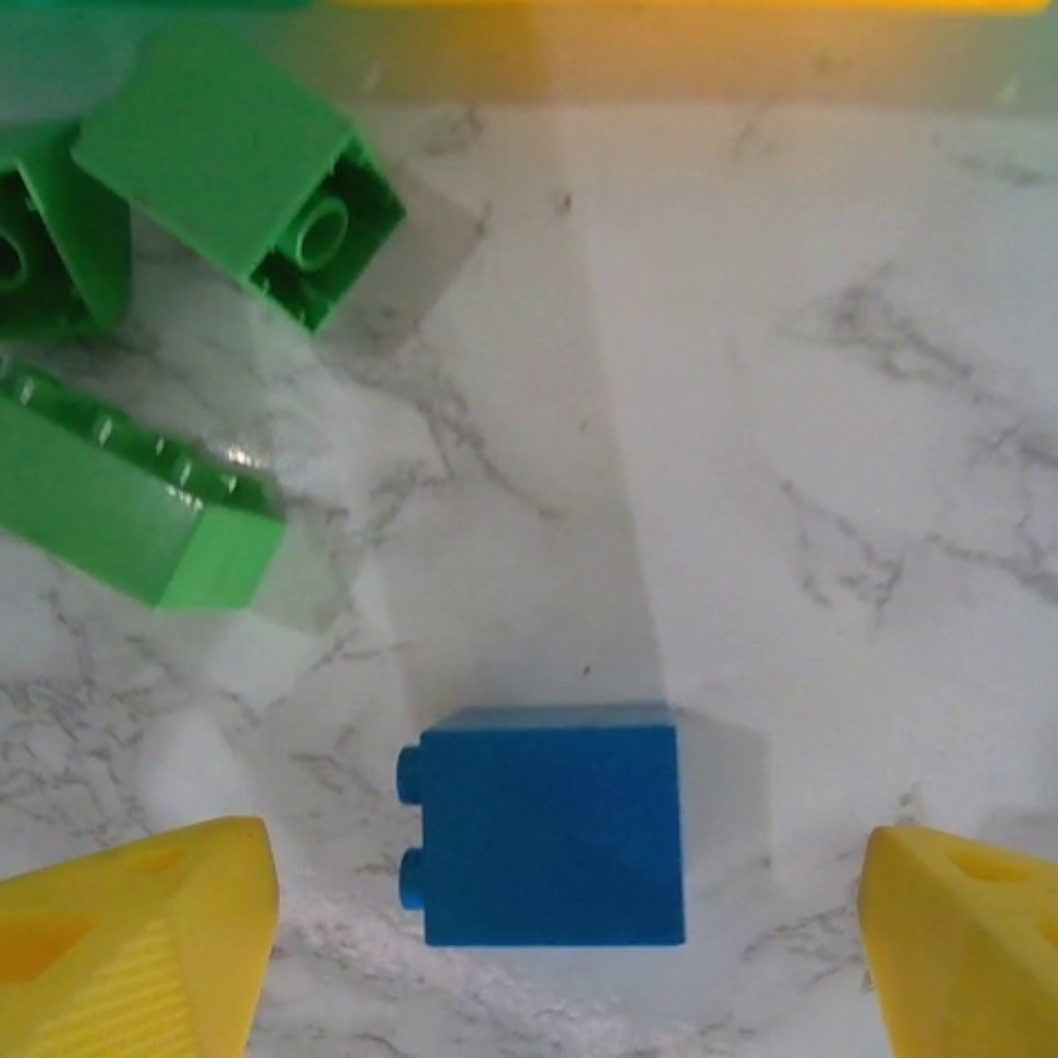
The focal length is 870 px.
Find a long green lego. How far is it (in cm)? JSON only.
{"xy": [115, 497], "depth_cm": 13.7}
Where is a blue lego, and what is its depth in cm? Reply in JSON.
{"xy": [552, 803], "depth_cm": 12.6}
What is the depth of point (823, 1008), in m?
0.151
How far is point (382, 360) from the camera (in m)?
0.167
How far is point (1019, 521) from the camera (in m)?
0.154
